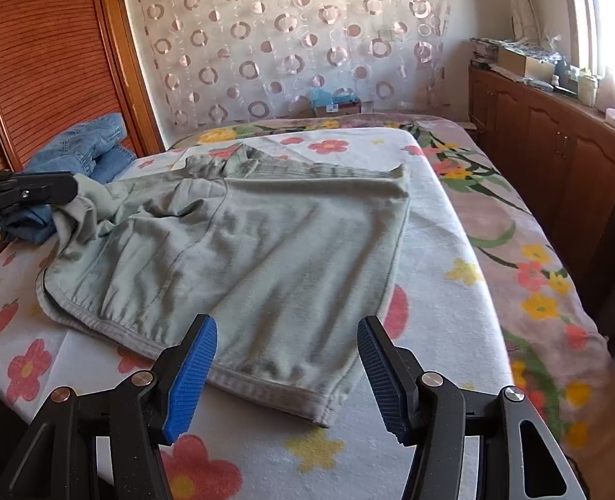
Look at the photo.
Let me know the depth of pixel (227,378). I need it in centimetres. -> From the viewpoint of this photo, pixel (227,378) is 14.3 centimetres away.
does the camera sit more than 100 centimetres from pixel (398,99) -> yes
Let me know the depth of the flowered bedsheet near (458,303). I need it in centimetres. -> Seen from the camera, the flowered bedsheet near (458,303) lies at a depth of 16.7 centimetres.
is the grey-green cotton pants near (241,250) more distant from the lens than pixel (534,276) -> no
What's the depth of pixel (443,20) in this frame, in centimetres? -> Pixel (443,20) is at a depth of 151.8 centimetres.
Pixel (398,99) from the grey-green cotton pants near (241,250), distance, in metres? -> In the real scene, pixel (398,99) and the grey-green cotton pants near (241,250) are separated by 2.195 metres, point to point.
